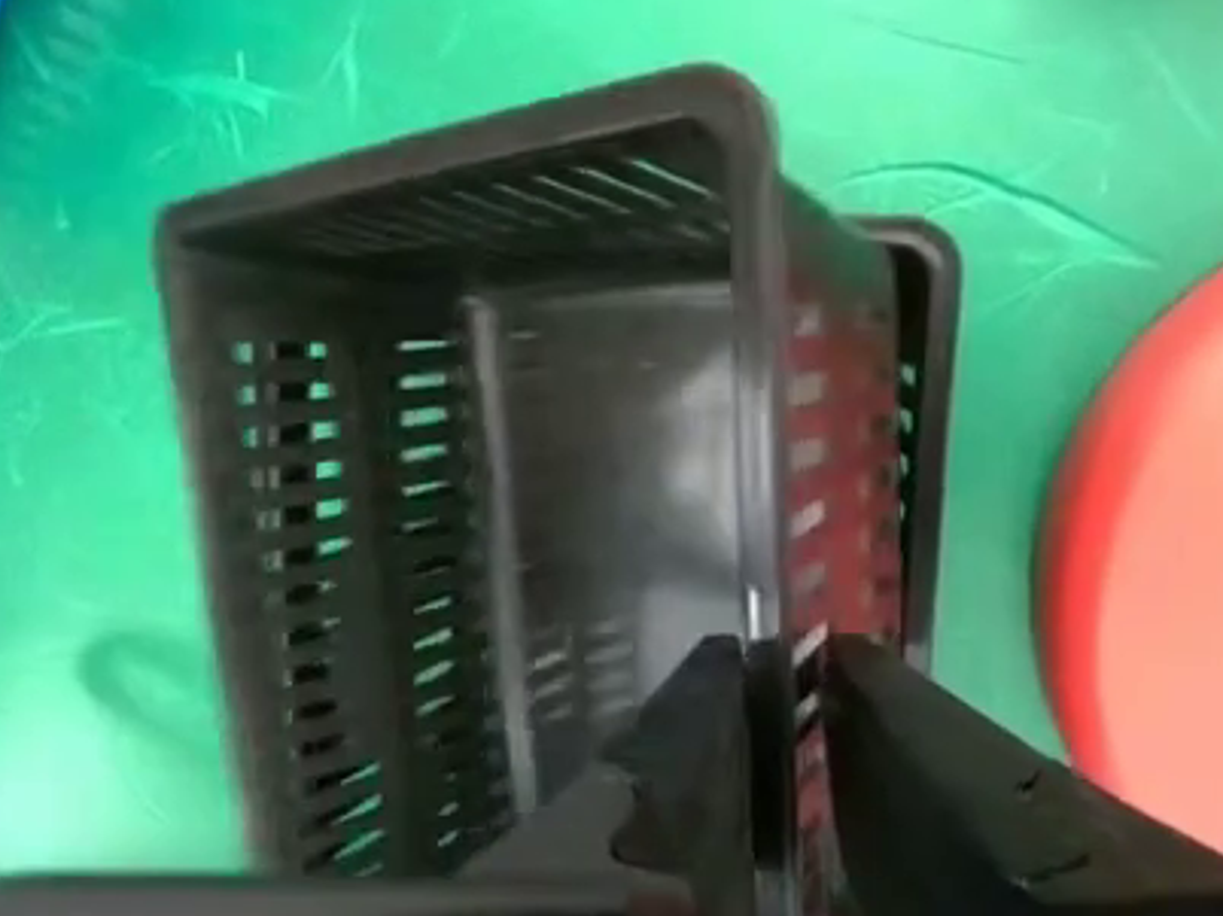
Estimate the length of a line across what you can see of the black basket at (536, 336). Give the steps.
Real span: about 11.9 cm
Opposite edges: (206, 558), (939, 379)
Span in pixels = sqrt((939 - 206)^2 + (558 - 379)^2) = 755 px
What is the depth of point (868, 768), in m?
0.087
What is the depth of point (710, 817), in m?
0.066
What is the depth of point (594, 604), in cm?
19.2
